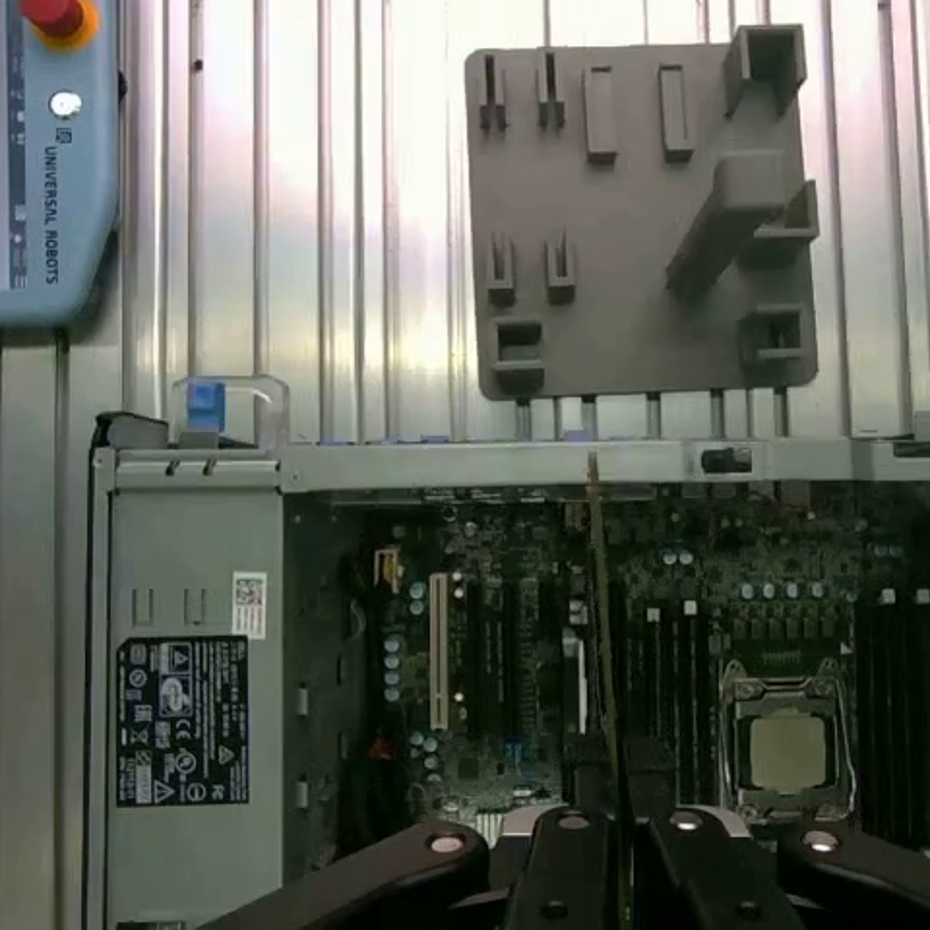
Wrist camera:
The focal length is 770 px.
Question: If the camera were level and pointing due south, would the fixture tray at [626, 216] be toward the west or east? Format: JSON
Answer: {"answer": "west"}

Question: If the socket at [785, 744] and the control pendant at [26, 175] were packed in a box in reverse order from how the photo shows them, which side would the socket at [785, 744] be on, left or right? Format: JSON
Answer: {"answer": "left"}

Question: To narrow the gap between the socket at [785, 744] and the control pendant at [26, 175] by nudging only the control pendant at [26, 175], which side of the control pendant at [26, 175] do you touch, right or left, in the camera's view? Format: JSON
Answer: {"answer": "left"}

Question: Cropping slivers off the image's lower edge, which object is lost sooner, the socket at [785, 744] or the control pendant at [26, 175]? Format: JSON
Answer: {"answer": "the socket"}

